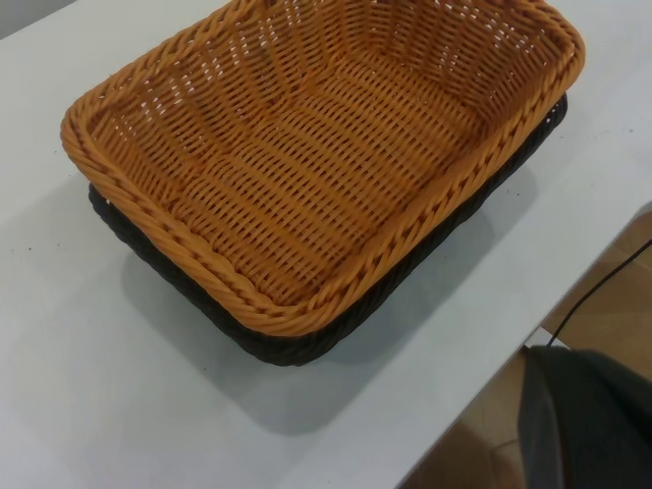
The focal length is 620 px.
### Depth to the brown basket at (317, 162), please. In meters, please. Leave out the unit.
0.464

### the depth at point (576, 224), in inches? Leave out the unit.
20.0

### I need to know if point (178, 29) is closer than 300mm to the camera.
No

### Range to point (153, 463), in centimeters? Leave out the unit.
40.4

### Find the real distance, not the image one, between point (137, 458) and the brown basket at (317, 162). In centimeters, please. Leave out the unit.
23.8

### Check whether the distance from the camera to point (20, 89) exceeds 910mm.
No

